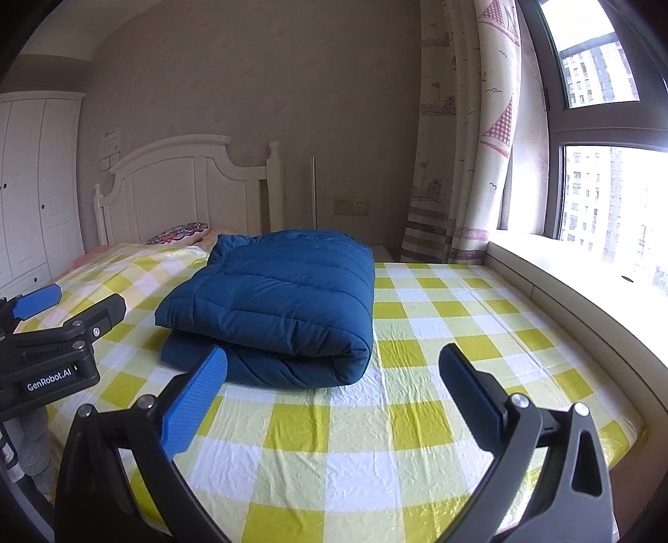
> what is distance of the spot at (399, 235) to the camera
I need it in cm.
127.4 centimeters
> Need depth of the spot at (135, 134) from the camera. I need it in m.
1.099 meters
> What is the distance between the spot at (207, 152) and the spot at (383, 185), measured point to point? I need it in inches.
37.0 inches
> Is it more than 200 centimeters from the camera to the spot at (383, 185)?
No
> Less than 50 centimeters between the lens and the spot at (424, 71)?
No
